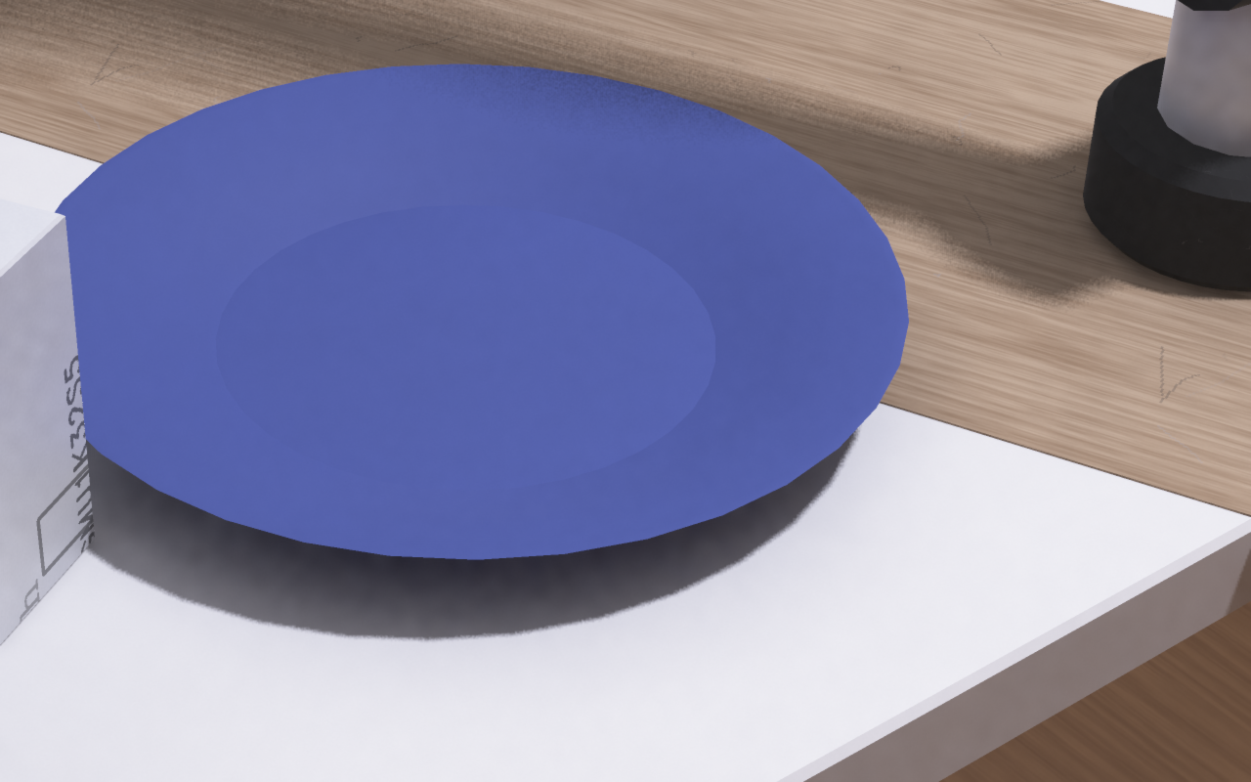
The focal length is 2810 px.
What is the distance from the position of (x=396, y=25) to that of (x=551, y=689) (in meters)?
0.310

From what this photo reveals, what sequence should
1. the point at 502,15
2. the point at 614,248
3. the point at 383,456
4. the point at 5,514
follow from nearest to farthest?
the point at 5,514
the point at 383,456
the point at 614,248
the point at 502,15

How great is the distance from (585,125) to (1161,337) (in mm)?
173

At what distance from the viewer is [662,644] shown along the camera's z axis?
64.2 cm

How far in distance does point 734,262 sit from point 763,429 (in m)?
0.082

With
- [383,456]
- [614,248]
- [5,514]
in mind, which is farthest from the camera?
[614,248]

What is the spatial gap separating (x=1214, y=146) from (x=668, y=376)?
0.167 m

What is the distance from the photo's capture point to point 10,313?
0.599m

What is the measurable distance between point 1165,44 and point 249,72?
0.286 meters

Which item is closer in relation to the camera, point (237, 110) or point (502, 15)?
point (237, 110)

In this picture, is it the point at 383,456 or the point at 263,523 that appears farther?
the point at 383,456

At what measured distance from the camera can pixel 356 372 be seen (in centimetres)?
71.6

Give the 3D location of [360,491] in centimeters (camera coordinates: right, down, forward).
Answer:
(-6.3, 2.4, 67.1)

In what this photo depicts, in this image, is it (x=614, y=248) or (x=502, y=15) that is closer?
(x=614, y=248)

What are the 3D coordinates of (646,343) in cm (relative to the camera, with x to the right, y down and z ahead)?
(0.5, -1.2, 73.1)

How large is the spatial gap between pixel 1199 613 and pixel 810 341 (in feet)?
0.391

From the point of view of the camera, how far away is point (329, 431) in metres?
0.695

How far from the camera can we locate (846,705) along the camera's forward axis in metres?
0.627

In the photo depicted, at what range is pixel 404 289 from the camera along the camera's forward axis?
74.7cm

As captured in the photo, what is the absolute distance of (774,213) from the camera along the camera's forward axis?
2.508 ft

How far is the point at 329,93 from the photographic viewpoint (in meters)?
0.799

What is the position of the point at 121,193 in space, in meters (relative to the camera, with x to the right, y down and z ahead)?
(-0.135, -0.053, 0.753)

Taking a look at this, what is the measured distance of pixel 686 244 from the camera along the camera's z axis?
766mm
